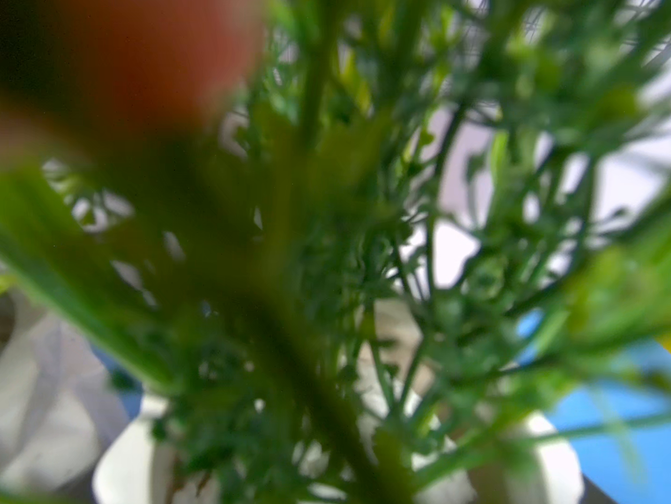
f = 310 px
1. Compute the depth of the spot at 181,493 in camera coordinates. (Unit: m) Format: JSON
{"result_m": 0.095}
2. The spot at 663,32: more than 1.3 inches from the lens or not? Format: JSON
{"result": true}
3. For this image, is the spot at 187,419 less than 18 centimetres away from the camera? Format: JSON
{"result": true}
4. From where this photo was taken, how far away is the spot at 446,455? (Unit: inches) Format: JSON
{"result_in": 3.7}
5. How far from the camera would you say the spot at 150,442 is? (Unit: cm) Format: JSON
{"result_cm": 8.1}
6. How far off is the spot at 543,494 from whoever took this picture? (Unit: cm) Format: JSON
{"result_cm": 7.1}
